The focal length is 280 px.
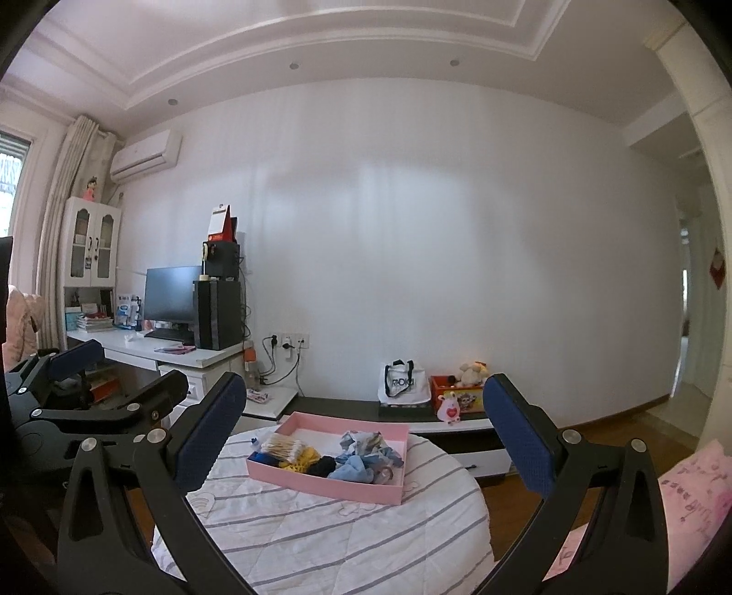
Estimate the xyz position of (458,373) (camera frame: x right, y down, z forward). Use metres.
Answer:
(0.582, 0.477, 1.617)

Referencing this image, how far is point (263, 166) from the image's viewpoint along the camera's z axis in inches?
66.54

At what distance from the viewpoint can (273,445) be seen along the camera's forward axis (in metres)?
0.456

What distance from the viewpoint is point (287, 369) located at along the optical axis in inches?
66.02

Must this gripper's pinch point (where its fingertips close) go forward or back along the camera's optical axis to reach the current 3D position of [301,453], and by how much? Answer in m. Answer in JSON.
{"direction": "forward", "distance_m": 0.348}

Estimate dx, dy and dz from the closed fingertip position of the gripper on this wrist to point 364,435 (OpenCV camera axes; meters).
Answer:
(0.002, 0.233, 0.367)

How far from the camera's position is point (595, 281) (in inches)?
60.31

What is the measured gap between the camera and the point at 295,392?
5.359 ft

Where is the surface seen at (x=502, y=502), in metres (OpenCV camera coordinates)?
(0.736, 1.089, 1.056)

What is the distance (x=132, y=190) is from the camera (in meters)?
1.812

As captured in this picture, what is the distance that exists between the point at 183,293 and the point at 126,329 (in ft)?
2.609

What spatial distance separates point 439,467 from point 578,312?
1.731 meters

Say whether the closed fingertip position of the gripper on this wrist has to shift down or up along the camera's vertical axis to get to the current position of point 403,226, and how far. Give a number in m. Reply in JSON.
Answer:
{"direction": "up", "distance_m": 0.442}

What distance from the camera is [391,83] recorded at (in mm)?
1619

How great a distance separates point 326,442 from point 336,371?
1069 millimetres

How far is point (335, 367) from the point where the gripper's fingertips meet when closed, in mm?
1593

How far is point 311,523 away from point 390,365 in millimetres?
1335

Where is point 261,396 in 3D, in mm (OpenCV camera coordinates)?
(-565, 560, 1428)

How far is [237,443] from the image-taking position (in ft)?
1.801

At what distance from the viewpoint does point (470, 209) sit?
159.3 cm

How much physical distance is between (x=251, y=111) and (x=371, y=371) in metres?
2.069

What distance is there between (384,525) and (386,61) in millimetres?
2250
